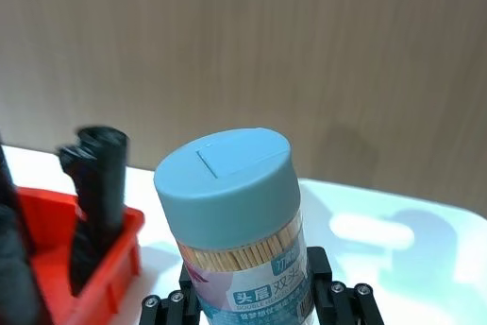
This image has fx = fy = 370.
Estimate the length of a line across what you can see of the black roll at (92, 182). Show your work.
True size: about 13.8 cm
Opposite edges: (92, 127), (92, 271)
Size in pixels = 271 - 127 = 144 px
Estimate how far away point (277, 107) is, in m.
0.476
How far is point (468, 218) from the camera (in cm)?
34.6
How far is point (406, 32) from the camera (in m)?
0.401
